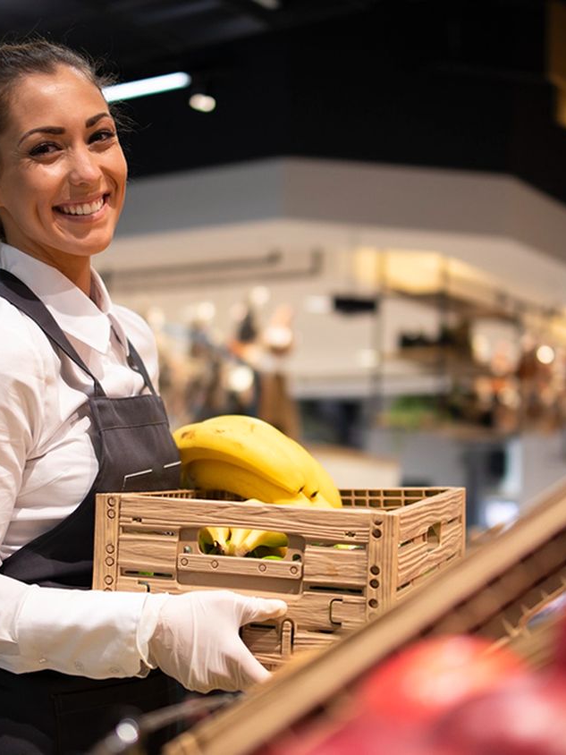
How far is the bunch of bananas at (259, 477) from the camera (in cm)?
185.3
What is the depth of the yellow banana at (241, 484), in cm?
187.8
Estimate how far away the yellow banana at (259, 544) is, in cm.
167.3
